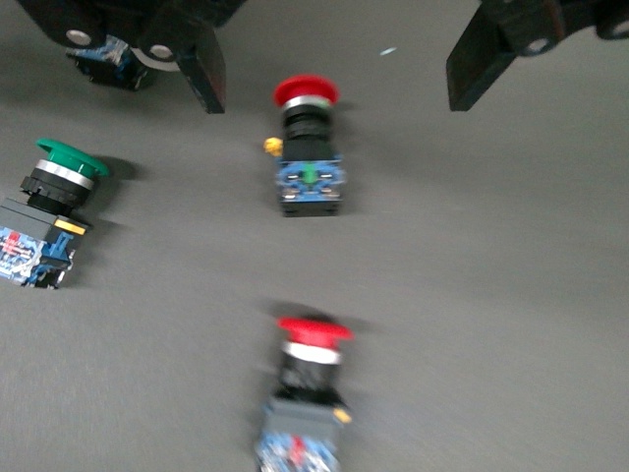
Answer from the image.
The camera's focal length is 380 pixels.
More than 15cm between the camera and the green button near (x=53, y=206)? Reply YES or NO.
YES
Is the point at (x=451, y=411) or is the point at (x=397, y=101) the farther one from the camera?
The point at (x=397, y=101)
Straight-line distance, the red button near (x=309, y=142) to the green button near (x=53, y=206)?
Approximately 14.4cm
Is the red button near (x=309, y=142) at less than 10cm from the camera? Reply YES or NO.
NO
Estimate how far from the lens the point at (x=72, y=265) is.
Approximately 21.8cm
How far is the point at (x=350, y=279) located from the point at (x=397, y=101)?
Approximately 12.4cm
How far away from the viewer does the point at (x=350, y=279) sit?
Approximately 22.1cm
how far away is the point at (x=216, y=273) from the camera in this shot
Approximately 22.0cm
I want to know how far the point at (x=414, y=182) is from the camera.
Approximately 23.8cm
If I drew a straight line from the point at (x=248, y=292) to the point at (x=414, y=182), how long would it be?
Approximately 12.2cm
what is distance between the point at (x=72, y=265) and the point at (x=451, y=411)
Approximately 22.8cm
